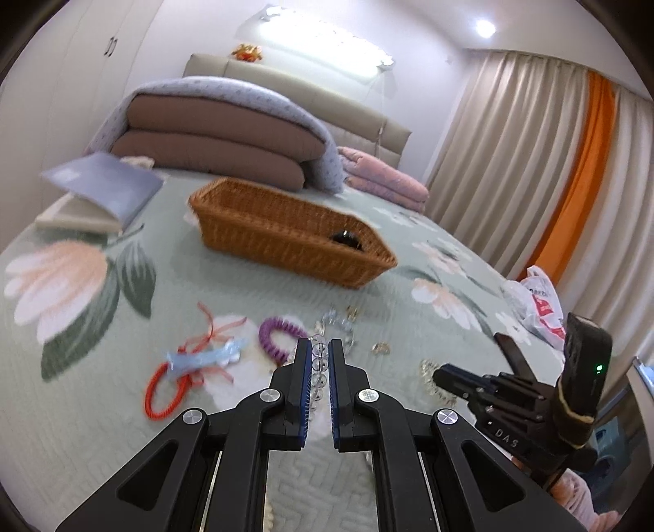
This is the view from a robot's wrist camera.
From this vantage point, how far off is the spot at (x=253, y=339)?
21.9 centimeters
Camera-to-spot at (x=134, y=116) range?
42.8 centimeters
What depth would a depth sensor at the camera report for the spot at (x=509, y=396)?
16.9 centimeters
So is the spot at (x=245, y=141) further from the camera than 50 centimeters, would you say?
yep
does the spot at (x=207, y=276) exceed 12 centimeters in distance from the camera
yep
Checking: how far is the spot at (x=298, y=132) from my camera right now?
68.4 centimeters
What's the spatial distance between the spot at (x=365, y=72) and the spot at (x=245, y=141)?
176.5 centimeters
